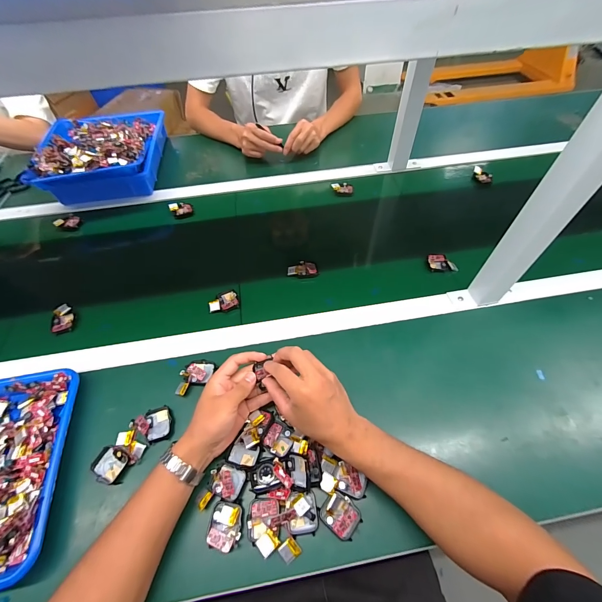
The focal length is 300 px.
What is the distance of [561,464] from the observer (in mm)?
385

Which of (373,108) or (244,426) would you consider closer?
(244,426)

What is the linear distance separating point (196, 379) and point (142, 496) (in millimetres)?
158

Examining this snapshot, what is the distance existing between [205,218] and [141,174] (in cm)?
16.8

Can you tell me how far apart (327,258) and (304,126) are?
59.6 cm

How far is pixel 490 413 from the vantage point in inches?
16.78

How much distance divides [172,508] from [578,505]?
489 mm

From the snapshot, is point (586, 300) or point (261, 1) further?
point (586, 300)

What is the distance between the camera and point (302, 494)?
370mm

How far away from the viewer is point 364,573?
47.7cm

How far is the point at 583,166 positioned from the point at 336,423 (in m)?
0.39

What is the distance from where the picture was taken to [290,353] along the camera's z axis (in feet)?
1.21

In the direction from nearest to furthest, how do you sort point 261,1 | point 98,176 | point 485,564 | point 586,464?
point 261,1, point 485,564, point 586,464, point 98,176

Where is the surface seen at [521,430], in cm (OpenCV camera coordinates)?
(29.9, 17.5, 40.8)

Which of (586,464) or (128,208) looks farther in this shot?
(128,208)

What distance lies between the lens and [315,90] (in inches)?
35.30

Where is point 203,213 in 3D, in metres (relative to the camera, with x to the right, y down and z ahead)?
(-0.229, -0.205, 0.703)

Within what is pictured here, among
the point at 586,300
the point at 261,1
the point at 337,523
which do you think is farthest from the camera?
the point at 586,300

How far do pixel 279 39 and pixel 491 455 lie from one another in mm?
509

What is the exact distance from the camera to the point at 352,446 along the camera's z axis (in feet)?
1.13

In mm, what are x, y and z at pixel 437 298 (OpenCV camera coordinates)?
(246, -4, 542)

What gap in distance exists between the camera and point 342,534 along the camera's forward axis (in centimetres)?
34.5

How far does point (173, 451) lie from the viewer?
0.36 m
